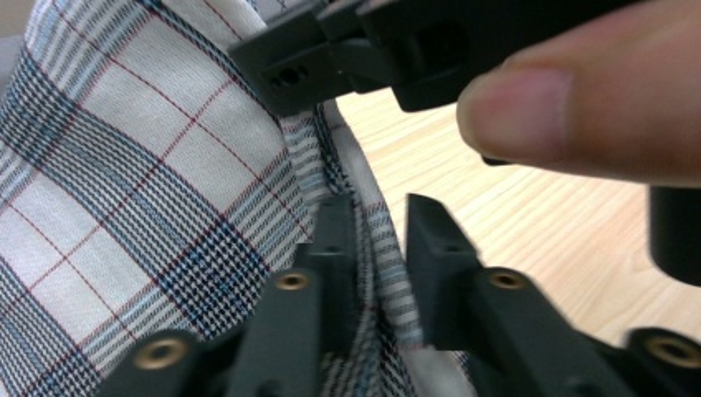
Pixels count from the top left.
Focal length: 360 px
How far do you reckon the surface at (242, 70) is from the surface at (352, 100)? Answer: About 34.2 cm.
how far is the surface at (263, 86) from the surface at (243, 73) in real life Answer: About 0.6 cm.
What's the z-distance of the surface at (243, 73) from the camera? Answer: About 8.7 cm.
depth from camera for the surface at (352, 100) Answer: About 41.7 cm.
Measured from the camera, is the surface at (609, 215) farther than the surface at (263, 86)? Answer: Yes.
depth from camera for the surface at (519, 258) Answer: About 29.2 cm.
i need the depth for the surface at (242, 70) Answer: About 8.6 cm.
